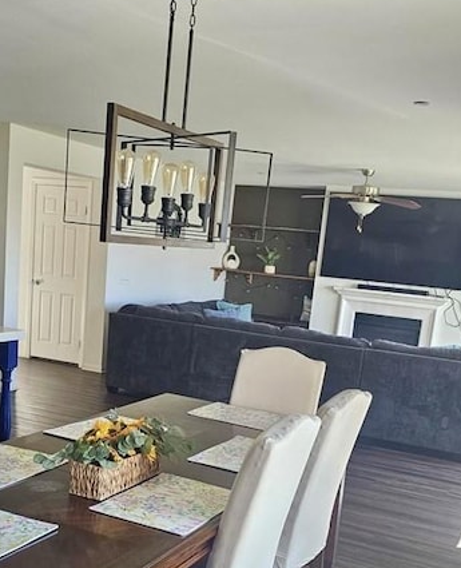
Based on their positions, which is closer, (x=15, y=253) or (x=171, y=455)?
(x=171, y=455)

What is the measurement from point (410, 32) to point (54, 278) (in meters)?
5.78

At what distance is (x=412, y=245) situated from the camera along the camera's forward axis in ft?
30.8

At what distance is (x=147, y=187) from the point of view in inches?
101

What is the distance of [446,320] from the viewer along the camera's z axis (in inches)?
364

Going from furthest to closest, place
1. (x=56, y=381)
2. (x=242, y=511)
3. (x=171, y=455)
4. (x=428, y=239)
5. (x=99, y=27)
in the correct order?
(x=428, y=239) → (x=56, y=381) → (x=99, y=27) → (x=171, y=455) → (x=242, y=511)

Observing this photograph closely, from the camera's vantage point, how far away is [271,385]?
3.48m

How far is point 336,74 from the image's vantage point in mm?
3865

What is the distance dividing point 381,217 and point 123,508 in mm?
8046

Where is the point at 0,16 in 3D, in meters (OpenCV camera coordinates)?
(-1.05, -1.21, 3.22)

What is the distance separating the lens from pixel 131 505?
1.97 metres

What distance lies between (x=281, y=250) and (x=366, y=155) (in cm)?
370

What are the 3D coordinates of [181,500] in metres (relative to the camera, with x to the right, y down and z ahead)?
(-0.15, 0.66, 2.05)

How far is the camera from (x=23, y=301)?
8.17 meters

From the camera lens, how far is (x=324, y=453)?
2.43 m

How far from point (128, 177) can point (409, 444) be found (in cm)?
390

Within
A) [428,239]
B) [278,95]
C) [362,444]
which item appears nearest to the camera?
[278,95]

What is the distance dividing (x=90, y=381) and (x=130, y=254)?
1.55 meters

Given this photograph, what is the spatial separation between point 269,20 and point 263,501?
2077 millimetres

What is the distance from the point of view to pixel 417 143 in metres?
5.86

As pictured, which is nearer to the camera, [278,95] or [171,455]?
[171,455]

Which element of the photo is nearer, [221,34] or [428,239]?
[221,34]

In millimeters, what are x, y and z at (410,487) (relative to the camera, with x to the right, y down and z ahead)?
(1238, 1400, 4727)
